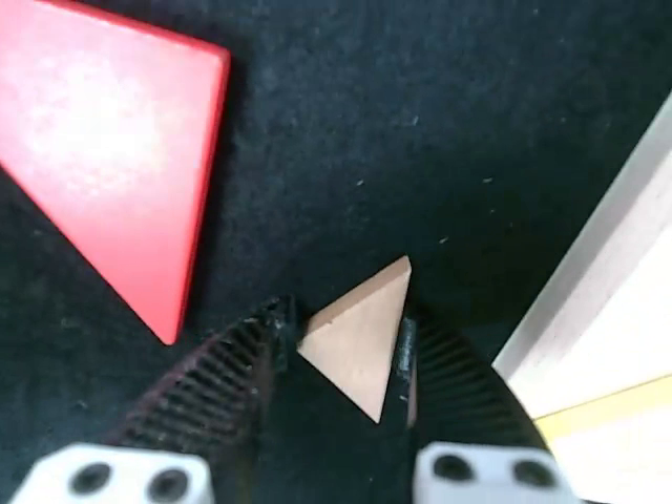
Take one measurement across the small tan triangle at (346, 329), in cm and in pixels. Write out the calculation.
True size ≈ 2.2 cm
Edges: (309, 322), (395, 340)
Apparent size = √((395 - 309)² + (340 - 322)²) = 88 px
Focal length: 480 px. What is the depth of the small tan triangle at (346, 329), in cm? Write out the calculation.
Distance = focal length × true size / apparent size = 480 × 2.2 / 88 = 12.0 cm
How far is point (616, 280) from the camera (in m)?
0.113
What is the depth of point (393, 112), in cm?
9.6
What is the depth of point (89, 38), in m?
0.084
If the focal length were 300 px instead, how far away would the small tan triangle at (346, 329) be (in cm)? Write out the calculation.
Distance = focal length × true size / apparent size = 300 × 2.2 / 88 = 7.5 cm
